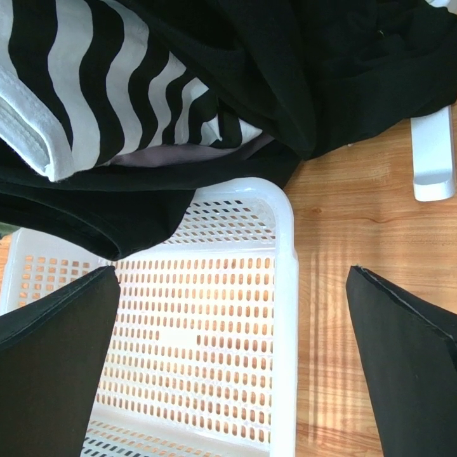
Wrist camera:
Measured left/right from the fingertips, the white perforated basket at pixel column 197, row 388 sits 0.036 m to the left.
